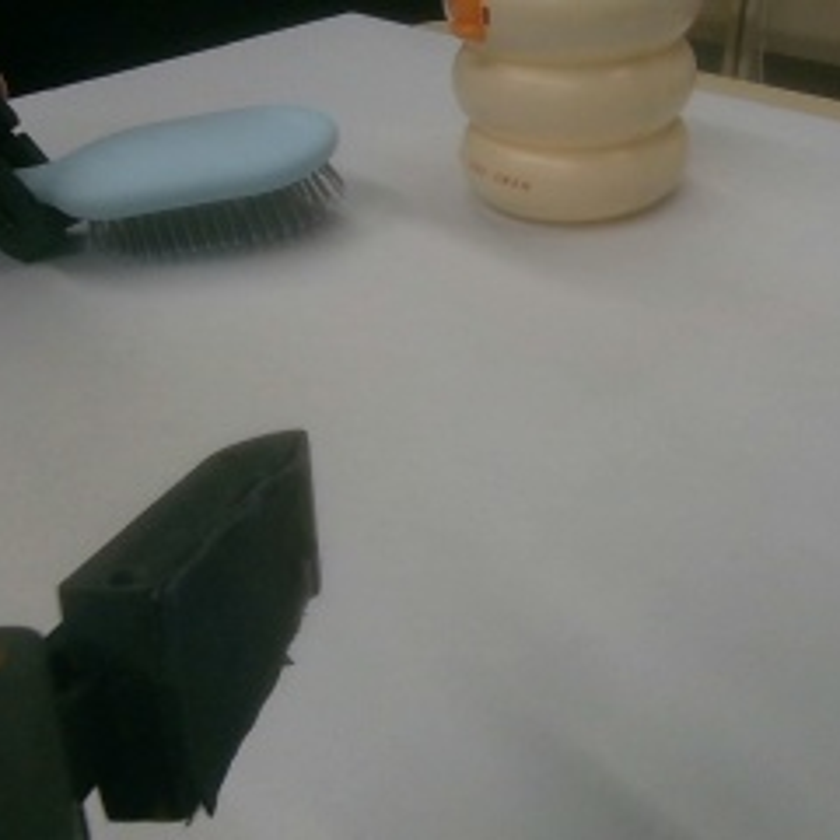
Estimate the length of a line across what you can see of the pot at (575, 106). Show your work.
True span ≈ 8.8 cm
Edges: (467, 112), (680, 112)
Span in pixels = 680 − 467 = 213 px
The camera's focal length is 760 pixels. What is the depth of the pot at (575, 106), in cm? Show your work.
Depth = focal length × true span / span in pixels = 760 × 8.8 / 213 = 31.4 cm
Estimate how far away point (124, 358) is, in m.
0.266
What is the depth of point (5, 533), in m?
0.206
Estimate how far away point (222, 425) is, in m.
0.238
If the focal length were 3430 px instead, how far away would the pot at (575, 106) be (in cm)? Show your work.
Depth = focal length × true span / span in pixels = 3430 × 8.8 / 213 = 141.7 cm
